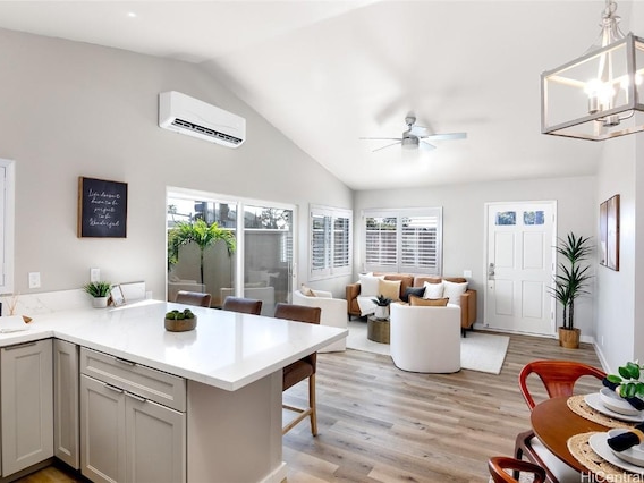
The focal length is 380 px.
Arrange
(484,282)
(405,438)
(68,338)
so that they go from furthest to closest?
(484,282) > (405,438) > (68,338)

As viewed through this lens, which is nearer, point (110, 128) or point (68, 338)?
point (68, 338)

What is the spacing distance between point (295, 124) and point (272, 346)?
391 centimetres

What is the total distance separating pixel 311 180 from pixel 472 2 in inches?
144

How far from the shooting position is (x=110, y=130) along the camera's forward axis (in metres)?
3.35

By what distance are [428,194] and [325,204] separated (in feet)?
6.46

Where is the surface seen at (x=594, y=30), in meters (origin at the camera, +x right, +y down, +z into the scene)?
(2.20, -1.71, 3.17)

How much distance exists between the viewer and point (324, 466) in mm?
2552

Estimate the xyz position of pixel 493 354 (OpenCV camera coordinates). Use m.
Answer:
(2.26, 1.49, 5.15)

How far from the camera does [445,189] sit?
7075 mm

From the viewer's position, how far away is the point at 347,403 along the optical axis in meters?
3.54

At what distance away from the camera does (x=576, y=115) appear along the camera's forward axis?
4318 millimetres

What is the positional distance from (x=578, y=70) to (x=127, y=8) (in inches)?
156

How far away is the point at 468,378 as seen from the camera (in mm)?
4250

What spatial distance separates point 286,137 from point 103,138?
9.33ft

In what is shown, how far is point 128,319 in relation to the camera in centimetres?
276

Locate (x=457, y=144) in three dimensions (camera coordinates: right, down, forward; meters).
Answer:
(1.88, -1.35, 5.42)

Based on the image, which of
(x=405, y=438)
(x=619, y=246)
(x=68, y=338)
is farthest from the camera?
(x=619, y=246)

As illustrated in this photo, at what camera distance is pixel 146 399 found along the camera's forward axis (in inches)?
73.2

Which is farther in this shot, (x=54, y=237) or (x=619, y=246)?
(x=619, y=246)

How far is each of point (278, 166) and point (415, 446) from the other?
397cm

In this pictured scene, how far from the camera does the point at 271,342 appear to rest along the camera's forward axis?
7.00 feet

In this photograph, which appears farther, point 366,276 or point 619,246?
point 366,276
